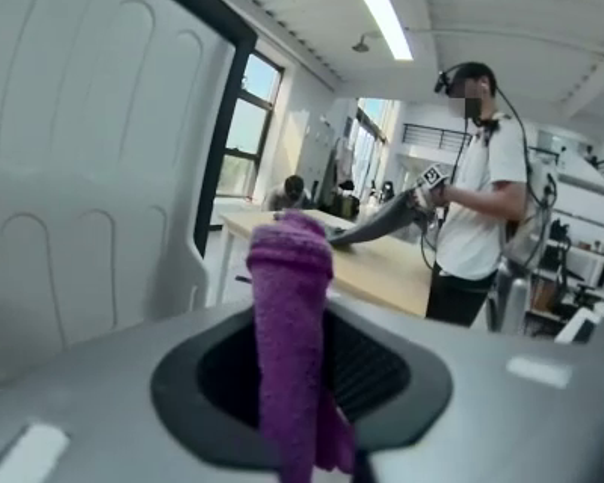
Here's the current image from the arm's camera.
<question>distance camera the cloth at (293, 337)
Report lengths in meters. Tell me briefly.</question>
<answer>Approximately 0.09 metres.</answer>
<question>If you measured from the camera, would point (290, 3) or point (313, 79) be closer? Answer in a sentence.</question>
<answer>The closer one is point (290, 3).</answer>
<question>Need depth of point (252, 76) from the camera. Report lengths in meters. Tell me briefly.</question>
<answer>Estimated at 2.35 metres.</answer>
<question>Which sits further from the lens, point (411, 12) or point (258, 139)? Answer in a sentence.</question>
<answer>Point (258, 139) lies farther out.</answer>
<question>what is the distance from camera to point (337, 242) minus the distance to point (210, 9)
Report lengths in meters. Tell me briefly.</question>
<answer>Approximately 0.95 metres.</answer>
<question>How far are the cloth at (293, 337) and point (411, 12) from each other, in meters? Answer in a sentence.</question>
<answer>It's about 2.44 metres.</answer>
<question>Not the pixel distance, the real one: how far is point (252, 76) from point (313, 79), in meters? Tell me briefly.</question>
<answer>roughly 0.92 metres</answer>
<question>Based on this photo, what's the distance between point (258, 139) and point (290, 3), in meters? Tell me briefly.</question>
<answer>Roughly 1.74 metres.</answer>
